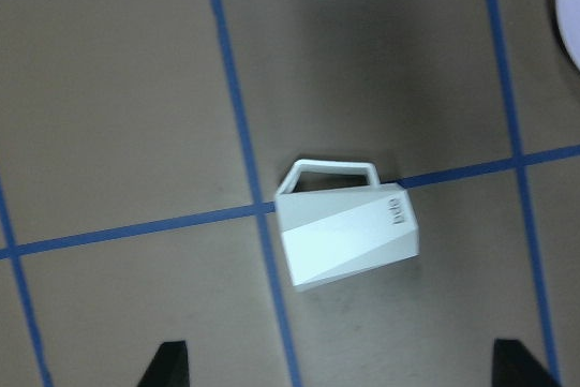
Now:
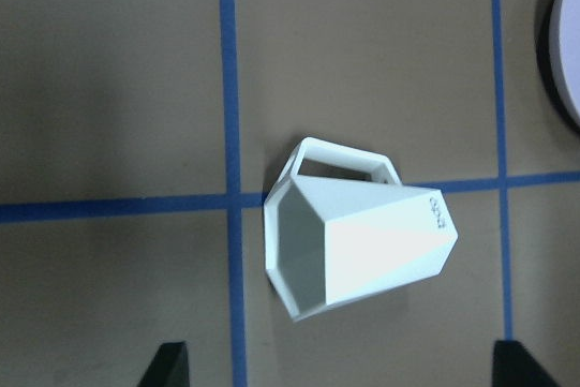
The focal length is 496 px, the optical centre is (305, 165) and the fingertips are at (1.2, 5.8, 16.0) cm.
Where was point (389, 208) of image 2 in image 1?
[346, 214]
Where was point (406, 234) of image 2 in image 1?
[361, 232]
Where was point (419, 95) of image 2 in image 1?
[412, 100]
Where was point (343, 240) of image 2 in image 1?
[303, 243]
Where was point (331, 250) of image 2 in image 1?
[292, 251]
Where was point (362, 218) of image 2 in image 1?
[316, 225]
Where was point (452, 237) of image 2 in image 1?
[412, 229]
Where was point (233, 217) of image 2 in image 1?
[260, 220]
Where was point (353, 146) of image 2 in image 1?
[338, 159]
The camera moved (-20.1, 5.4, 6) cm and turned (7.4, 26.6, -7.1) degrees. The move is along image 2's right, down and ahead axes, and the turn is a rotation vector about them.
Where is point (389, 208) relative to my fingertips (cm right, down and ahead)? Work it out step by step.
Same point in image 1: (346, 214)
Lens distortion: small
Corrected for the turn = (346, 214) rotated by (-7.4, -26.6, 7.1) degrees = (93, 277)
Shift in x = 93 - 389 = -296 px
Pixels from centre = 93 - 305 = -212 px
Depth = (focal length * move right - pixels from centre * move ahead) / shift = (496 * (-20.1) - (-212) * 6) / (-296) = (-9969.6 - (-1272)) / (-296) = -8697.6 / (-296) = 29.4 cm
Right of the camera = (x - centre x) * depth / focal length = (389 - 305) * 29.4 / 496 = 5.0 cm
Down from the camera = (y - centre y) * depth / focal length = (208 - 165) * 29.4 / 496 = 2.5 cm
Offset = (right, down, depth) - fingertips = (5.0, 2.5, 29.4) - (1.2, 5.8, 16.0) = (3.8, -3.3, 13.4) cm
Between the fingers? no
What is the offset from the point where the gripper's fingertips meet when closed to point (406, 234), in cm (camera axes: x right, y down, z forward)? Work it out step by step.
Same point in image 1: (361, 232)
Lens distortion: small
Corrected for the turn = (361, 232) rotated by (-7.4, -26.6, 7.1) degrees = (107, 298)
Shift in x = 107 - 406 = -299 px
Pixels from centre = 107 - 305 = -198 px
Depth = (focal length * move right - pixels from centre * move ahead) / shift = (496 * (-20.1) - (-198) * 6) / (-299) = (-9969.6 - (-1188)) / (-299) = -8781.6 / (-299) = 29.4 cm
Right of the camera = (x - centre x) * depth / focal length = (406 - 305) * 29.4 / 496 = 6.0 cm
Down from the camera = (y - centre y) * depth / focal length = (234 - 165) * 29.4 / 496 = 4.1 cm
Offset = (right, down, depth) - fingertips = (6.0, 4.1, 29.4) - (1.2, 5.8, 16.0) = (4.8, -1.7, 13.4) cm
Between the fingers? no
